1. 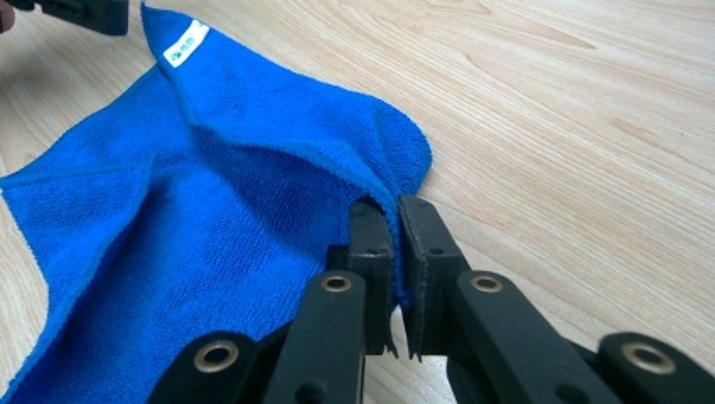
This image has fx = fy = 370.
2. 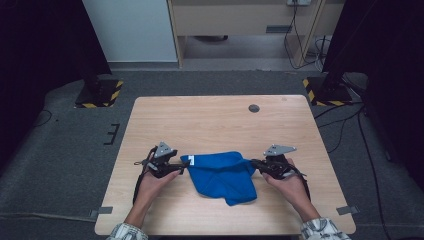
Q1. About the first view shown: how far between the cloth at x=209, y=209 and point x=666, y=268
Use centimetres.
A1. Approximately 19.6 cm

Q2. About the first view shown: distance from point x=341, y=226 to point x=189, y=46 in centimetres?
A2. Approximately 18.8 cm

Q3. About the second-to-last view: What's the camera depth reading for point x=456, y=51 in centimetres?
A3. Approximately 23.3 cm

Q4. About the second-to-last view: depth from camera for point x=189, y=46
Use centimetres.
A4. Approximately 25.2 cm

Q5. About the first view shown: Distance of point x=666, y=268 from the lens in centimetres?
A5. Approximately 14.2 cm

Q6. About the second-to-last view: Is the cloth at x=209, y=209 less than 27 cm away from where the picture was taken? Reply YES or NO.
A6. YES

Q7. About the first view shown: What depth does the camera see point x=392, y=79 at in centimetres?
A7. Approximately 22.5 cm

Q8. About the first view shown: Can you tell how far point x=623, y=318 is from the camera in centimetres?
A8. Approximately 13.4 cm

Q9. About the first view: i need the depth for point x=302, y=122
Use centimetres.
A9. Approximately 19.0 cm

